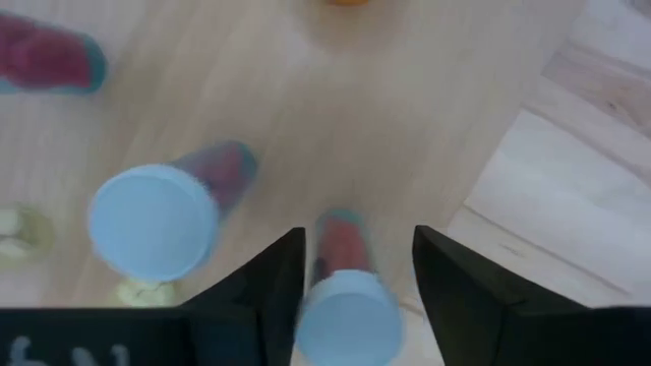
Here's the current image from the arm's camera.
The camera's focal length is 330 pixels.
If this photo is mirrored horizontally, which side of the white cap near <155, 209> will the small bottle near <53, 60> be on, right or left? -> right
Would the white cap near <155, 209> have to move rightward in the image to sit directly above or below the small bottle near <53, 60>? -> no
